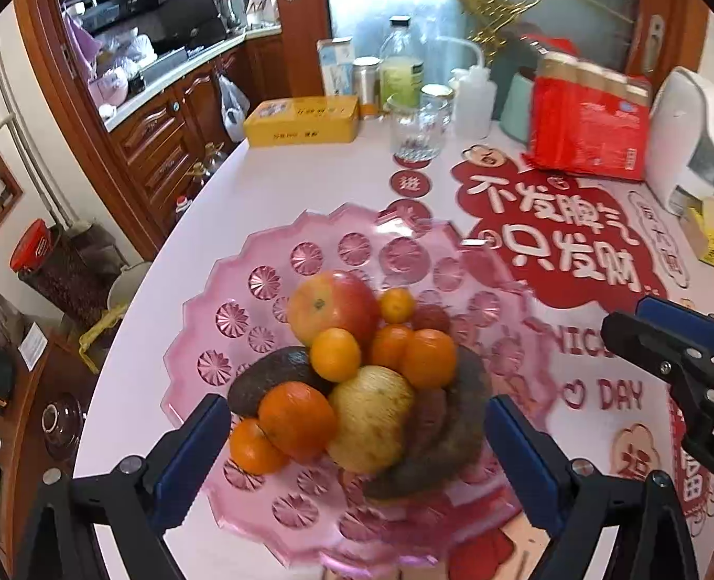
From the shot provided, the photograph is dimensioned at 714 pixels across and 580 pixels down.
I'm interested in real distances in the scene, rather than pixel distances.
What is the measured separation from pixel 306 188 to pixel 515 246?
0.273 m

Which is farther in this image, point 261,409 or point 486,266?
point 486,266

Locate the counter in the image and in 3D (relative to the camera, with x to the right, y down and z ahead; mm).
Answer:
(303, 179), at (-73, -153, 425)

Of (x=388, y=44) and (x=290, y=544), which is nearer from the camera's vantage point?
(x=290, y=544)

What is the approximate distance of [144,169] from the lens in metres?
1.024

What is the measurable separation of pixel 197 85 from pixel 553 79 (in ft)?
5.066

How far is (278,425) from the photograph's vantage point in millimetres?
160

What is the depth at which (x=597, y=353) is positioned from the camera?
0.258 meters

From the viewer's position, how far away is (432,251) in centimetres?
27.0

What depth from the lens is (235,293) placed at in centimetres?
25.6

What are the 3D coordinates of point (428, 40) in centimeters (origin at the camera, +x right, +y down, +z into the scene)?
(13.4, -47.1, 45.9)

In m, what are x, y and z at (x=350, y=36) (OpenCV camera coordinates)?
(-0.011, -0.487, 0.475)

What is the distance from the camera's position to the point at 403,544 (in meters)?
0.136

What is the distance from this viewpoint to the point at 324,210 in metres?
0.384

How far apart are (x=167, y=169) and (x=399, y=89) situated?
3.818ft

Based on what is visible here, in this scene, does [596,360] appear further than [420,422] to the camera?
Yes

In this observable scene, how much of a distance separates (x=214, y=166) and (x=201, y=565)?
62.21 inches

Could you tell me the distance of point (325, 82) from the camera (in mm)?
513
